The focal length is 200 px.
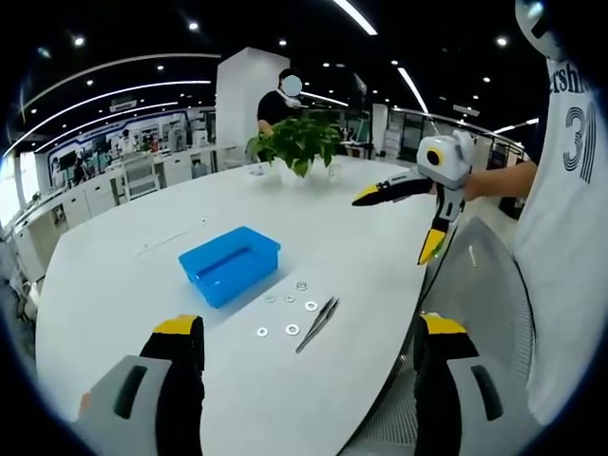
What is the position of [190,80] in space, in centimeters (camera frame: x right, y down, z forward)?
(-282.4, -359.7, 321.1)

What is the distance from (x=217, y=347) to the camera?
22.5cm

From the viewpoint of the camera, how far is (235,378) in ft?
0.616

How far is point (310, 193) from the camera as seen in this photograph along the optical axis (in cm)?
80.2

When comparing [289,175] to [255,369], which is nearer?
[255,369]

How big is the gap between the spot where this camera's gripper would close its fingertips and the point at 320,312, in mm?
197

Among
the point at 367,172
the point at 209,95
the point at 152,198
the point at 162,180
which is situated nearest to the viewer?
the point at 152,198

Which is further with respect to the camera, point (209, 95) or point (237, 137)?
point (209, 95)

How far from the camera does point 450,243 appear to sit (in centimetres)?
36.7

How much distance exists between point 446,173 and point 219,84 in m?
4.034

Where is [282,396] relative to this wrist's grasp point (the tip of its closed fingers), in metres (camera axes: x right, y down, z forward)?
(-0.033, 0.139, 0.058)

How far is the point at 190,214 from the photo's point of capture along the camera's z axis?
0.593 m

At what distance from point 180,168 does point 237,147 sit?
940 millimetres

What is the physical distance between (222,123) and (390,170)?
300.6 cm

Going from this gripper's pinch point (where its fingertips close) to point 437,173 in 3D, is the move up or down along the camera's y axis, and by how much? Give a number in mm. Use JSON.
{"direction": "up", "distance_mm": 138}

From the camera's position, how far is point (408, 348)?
24.0 cm

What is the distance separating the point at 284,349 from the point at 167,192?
93.5 cm

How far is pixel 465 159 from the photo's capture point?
199mm

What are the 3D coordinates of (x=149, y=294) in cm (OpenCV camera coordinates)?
(-30.3, 12.5, 28.2)

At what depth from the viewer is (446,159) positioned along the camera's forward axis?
0.680 feet

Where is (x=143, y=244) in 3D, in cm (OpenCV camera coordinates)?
(-45.2, 4.3, 41.8)

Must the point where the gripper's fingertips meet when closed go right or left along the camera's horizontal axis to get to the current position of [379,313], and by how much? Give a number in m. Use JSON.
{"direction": "right", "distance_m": 0.115}

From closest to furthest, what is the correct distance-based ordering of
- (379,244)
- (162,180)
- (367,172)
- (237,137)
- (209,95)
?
(379,244)
(367,172)
(162,180)
(237,137)
(209,95)

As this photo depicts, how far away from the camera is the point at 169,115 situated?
358.8 centimetres

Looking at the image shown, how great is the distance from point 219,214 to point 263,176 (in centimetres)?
49.2

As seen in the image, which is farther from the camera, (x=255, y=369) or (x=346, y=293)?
(x=346, y=293)

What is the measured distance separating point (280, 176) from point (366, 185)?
1.456ft
